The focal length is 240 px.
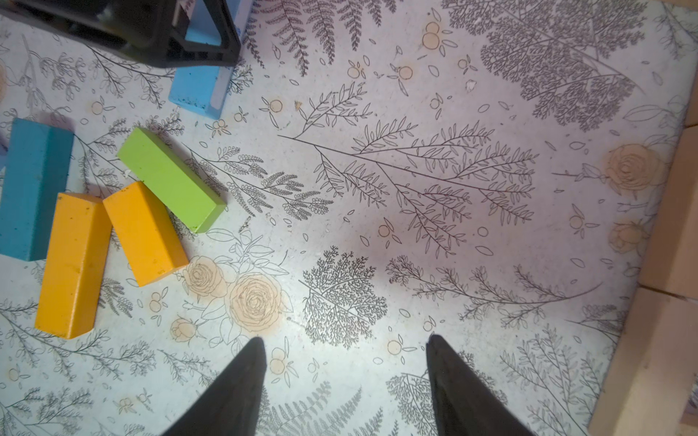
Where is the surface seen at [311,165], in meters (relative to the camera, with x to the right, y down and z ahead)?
(-0.023, -0.030, 0.166)

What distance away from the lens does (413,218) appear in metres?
0.160

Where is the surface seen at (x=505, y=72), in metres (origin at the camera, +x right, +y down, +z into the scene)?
(0.101, -0.083, 0.154)

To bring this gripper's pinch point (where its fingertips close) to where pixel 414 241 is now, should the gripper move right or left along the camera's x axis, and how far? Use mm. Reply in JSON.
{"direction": "right", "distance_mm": 45}

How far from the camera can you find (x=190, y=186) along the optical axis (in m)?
0.160

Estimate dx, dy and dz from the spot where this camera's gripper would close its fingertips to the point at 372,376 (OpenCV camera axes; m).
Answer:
(0.018, 0.052, 0.069)

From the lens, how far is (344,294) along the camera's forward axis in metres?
0.165

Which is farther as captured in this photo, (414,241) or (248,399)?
(414,241)

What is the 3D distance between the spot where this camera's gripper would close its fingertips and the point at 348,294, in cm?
7.0

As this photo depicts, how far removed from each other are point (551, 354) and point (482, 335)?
1.67 inches

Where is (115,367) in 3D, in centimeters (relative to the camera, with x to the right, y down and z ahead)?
(-16.9, 10.6, 18.1)

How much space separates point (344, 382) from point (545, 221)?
162mm

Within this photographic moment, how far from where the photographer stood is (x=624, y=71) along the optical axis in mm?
148

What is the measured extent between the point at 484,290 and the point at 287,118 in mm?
167

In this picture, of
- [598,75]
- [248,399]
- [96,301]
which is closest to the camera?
[248,399]

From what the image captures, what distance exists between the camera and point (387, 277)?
0.163m

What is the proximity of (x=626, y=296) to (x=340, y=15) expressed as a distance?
0.803 ft

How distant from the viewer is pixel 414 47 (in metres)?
0.159

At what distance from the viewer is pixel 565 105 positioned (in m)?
0.151

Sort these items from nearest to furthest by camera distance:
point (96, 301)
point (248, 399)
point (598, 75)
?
1. point (248, 399)
2. point (598, 75)
3. point (96, 301)

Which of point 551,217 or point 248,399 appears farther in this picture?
point 551,217

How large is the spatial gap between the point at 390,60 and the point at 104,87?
20.6 cm

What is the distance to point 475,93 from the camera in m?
0.156

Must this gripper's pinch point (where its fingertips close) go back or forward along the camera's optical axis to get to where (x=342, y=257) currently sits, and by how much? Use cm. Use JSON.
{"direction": "forward", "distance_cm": 7.0}

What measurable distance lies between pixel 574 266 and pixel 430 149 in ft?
0.367

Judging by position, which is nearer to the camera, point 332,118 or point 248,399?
point 248,399

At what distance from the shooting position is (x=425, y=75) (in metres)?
0.158
